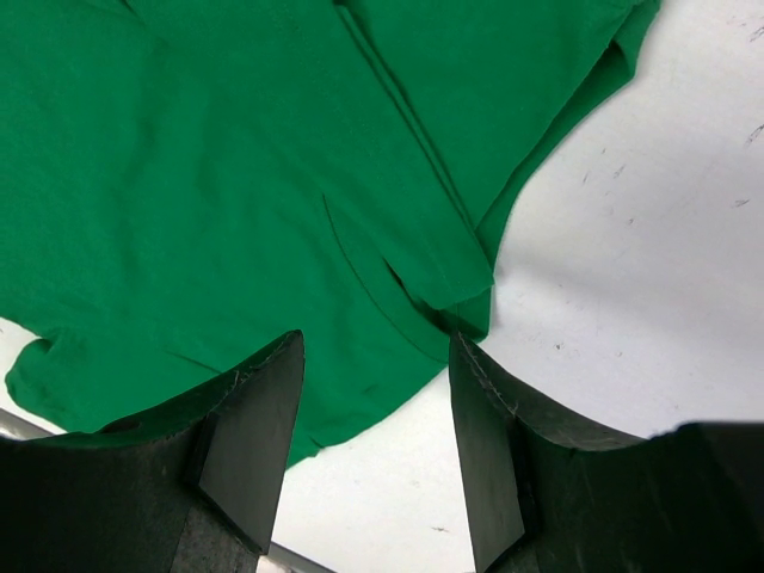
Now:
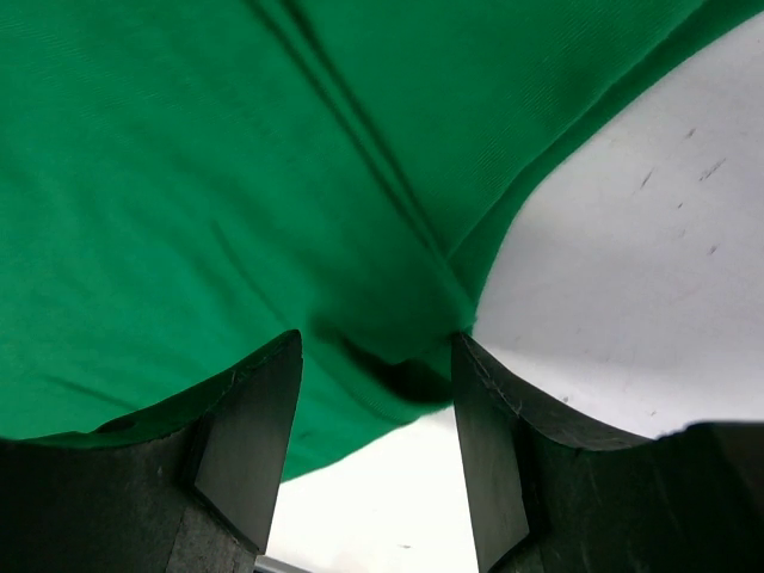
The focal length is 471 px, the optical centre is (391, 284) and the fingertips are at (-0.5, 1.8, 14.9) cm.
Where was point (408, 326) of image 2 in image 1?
[450, 280]
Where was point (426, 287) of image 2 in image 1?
[462, 248]
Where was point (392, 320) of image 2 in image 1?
[439, 275]
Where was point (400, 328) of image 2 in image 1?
[444, 282]
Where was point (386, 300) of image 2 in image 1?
[436, 260]
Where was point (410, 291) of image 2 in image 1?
[451, 252]
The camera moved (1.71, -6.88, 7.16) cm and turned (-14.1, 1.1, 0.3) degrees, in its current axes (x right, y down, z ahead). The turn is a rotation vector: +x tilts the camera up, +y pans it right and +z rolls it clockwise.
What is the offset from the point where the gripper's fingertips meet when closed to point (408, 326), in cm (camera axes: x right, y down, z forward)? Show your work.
In image 1: (450, 280)
Lens distortion: small
With the camera's turn undone = (450, 280) rotated by (14.1, -1.1, -0.3) degrees = (442, 161)
Parallax in y = 161 - 326 = -165 px
Pixels from centre = 161 - 284 = -123 px
Depth = (focal length * move down - pixels from centre * move ahead) / parallax = (471 * (-6.88) - (-123) * 7.16) / (-165) = (-3240.48 - (-880.68)) / (-165) = -2359.8 / (-165) = 14.3 cm
Right of the camera = (x - centre x) * depth / focal length = (408 - 391) * 14.3 / 471 = 0.5 cm
Down from the camera = (y - centre y) * depth / focal length = (326 - 284) * 14.3 / 471 = 1.3 cm
Offset = (right, down, depth) - fingertips = (0.5, 1.3, 14.3) - (-0.5, 1.8, 14.9) = (1.0, -0.5, -0.6) cm
Would closing now pinch that exact spot? yes
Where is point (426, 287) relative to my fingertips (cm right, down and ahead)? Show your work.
In image 1: (462, 248)
Lens distortion: small
With the camera's turn undone = (462, 248) rotated by (14.1, -1.1, -0.3) degrees = (456, 127)
Parallax in y = 127 - 287 = -160 px
Pixels from centre = 127 - 284 = -157 px
Depth = (focal length * move down - pixels from centre * move ahead) / parallax = (471 * (-6.88) - (-157) * 7.16) / (-160) = (-3240.48 - (-1124.12)) / (-160) = -2116.36 / (-160) = 13.2 cm
Right of the camera = (x - centre x) * depth / focal length = (426 - 391) * 13.2 / 471 = 1.0 cm
Down from the camera = (y - centre y) * depth / focal length = (287 - 284) * 13.2 / 471 = 0.1 cm
Offset = (right, down, depth) - fingertips = (1.0, 0.1, 13.2) - (-0.5, 1.8, 14.9) = (1.5, -1.7, -1.7) cm
Would closing now pinch that exact spot? no
